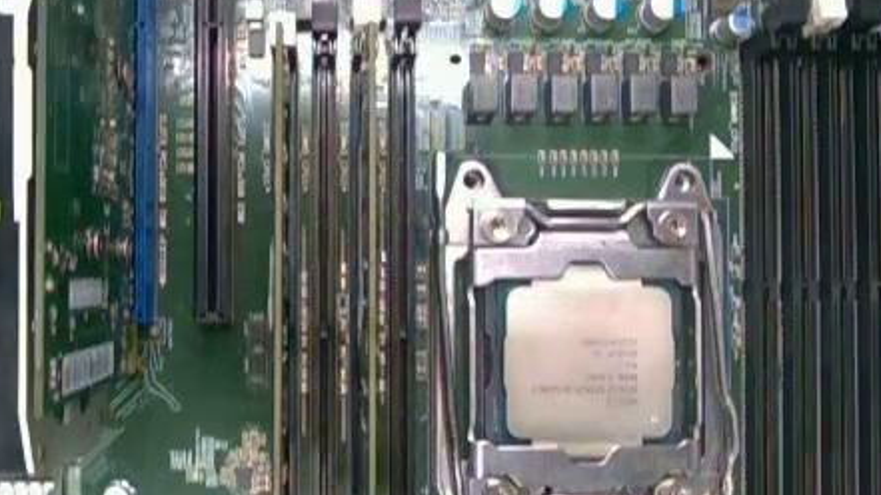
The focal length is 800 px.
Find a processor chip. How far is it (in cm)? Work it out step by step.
Pixel: (588, 346)
Edges: (589, 268), (589, 454)
Apparent size = 454 − 268 = 186 px
Physical size ≈ 4.7 cm
Distance from the camera = focal length × physical size / apparent size = 800 × 4.7 / 186 = 20.2 cm
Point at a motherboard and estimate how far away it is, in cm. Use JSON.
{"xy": [402, 162], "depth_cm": 20.7}
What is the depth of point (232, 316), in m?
0.21
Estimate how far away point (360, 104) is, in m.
0.21
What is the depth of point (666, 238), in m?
0.20
